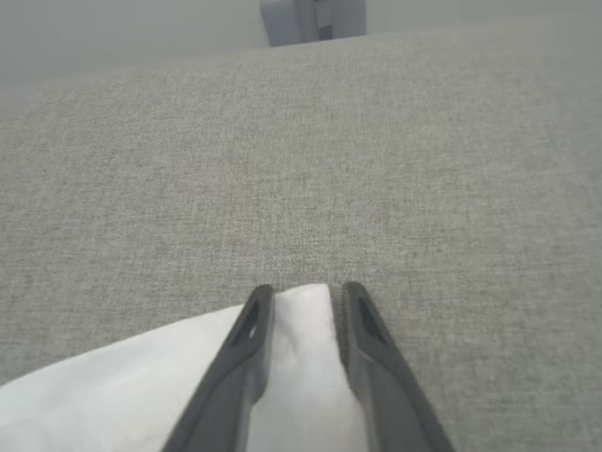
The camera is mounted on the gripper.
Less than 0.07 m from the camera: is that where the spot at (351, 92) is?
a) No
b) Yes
a
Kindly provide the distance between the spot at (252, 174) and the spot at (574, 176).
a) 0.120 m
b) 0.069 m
a
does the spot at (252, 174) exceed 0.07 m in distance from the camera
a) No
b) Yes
b
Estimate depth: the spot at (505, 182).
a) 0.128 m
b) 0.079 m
a
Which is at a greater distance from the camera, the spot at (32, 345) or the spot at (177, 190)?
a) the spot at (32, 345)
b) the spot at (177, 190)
b
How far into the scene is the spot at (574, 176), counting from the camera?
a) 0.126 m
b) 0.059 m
a
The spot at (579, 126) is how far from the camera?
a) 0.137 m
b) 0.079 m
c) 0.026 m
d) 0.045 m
a
